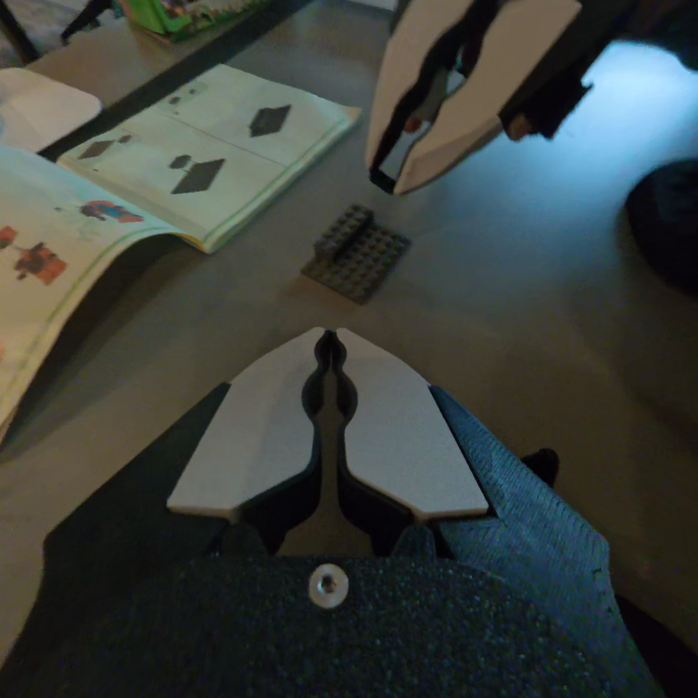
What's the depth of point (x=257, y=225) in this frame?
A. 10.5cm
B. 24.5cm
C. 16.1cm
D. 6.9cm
B. 24.5cm
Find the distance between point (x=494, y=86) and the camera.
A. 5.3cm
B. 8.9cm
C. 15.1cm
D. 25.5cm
C. 15.1cm
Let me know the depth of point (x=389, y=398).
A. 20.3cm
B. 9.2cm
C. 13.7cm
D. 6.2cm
B. 9.2cm
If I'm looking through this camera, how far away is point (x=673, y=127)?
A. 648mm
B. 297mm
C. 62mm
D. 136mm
B. 297mm
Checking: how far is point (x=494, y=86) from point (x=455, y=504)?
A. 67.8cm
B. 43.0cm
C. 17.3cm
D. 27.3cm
C. 17.3cm
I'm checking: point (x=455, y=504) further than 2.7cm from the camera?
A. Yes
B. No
A. Yes
